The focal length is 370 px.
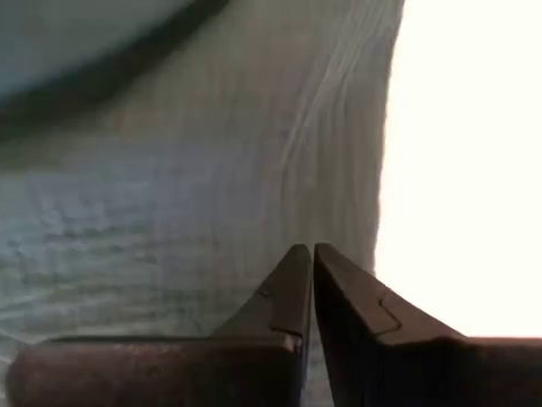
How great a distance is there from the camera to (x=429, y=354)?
0.044 meters

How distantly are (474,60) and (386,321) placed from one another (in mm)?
131

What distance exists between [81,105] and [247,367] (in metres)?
0.102

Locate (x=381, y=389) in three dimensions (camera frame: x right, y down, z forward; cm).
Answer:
(1.8, 3.0, 6.0)

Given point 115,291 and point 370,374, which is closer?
point 370,374

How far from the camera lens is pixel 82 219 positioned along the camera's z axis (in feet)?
0.370

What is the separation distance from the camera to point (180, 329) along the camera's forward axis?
0.126 m

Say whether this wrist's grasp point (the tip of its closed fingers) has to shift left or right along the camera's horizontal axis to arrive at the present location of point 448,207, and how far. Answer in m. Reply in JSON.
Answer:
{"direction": "right", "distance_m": 0.062}

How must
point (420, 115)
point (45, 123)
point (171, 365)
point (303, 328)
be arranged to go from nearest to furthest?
point (171, 365)
point (303, 328)
point (45, 123)
point (420, 115)

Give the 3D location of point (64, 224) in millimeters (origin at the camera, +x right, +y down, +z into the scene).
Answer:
(-62, 6, 112)

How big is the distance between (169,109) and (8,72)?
4.4cm

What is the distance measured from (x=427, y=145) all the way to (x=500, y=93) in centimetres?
4.2

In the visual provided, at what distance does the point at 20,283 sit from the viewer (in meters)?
0.111

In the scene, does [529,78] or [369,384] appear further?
[529,78]

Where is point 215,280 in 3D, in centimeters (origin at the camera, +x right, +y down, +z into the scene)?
(-1.9, 2.7, 12.7)

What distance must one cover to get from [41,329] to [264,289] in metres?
0.083

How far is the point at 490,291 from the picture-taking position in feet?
0.533

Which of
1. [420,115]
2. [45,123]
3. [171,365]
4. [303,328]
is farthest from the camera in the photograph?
[420,115]

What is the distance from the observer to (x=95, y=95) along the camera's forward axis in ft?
0.359

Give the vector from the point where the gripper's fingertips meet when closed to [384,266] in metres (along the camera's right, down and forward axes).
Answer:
(0.033, 0.006, 0.037)

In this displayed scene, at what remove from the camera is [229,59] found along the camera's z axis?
0.119 meters

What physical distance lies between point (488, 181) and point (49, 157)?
6.50 inches

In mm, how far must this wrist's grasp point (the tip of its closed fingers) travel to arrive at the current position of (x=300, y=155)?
41

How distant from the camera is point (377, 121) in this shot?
0.138 metres

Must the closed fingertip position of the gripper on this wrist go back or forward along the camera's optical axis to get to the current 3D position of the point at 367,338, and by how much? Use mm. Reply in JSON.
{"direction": "back", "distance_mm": 45}

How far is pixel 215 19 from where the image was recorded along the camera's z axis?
0.116 meters

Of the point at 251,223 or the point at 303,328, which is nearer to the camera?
the point at 303,328
